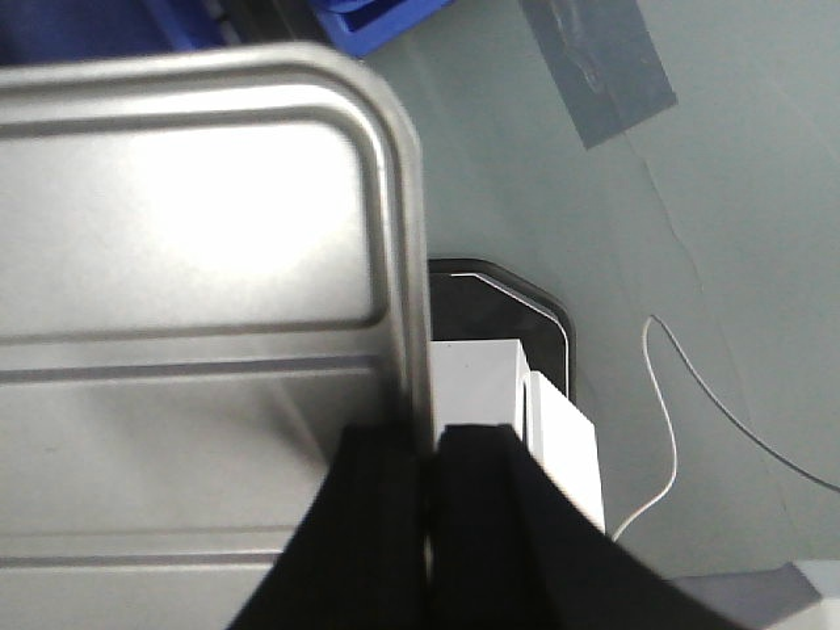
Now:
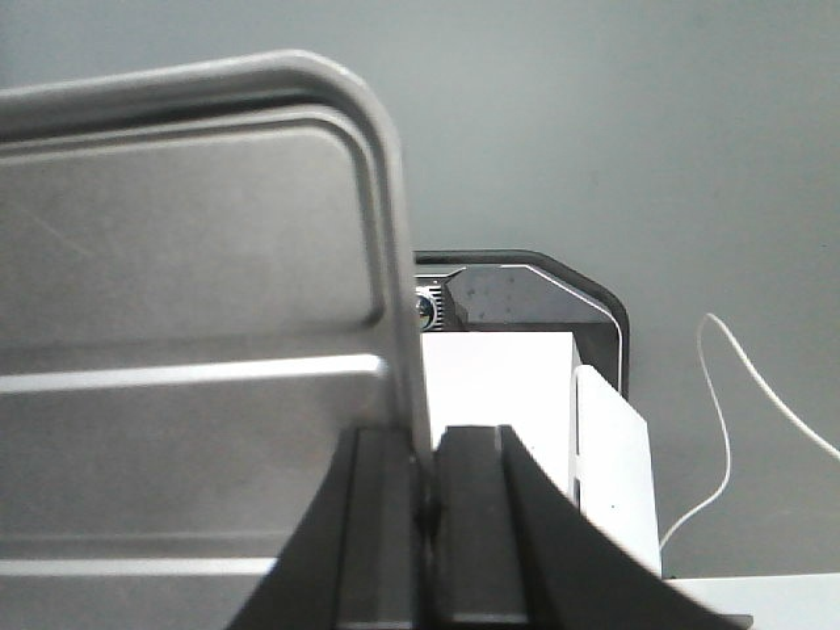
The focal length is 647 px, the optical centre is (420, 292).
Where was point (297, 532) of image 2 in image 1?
on the gripper
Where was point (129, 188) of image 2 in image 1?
out of view
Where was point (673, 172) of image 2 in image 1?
[612, 180]
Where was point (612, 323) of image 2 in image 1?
[559, 330]
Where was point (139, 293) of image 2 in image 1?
out of view
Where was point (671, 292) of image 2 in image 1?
[613, 297]
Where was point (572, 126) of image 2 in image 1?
[513, 135]
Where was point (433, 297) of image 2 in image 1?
hidden
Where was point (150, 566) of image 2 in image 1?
out of view
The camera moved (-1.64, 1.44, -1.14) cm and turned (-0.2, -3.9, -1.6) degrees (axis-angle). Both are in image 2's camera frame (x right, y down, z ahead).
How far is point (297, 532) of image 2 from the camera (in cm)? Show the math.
Match in image 1: it moves with the camera, so can't triangulate
Depth by eye ≈ 8.7 cm
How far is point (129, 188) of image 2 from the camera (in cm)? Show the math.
Match in image 1: out of view, so can't triangulate
Depth by eye ≈ 12.3 cm
